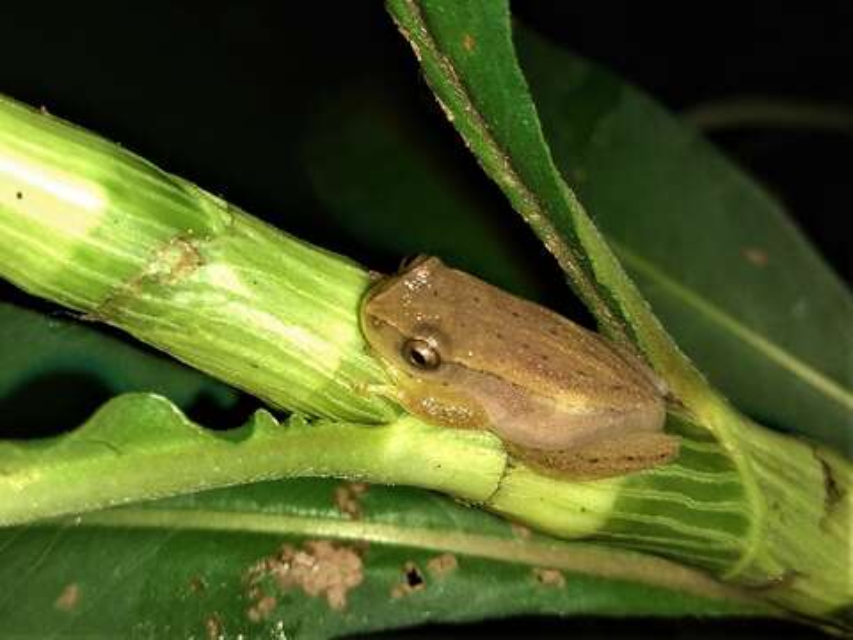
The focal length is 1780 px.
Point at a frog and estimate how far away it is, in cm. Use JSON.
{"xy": [516, 374], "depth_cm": 12.4}
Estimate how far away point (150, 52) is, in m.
0.181
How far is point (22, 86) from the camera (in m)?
0.173
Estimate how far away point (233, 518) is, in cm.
14.7
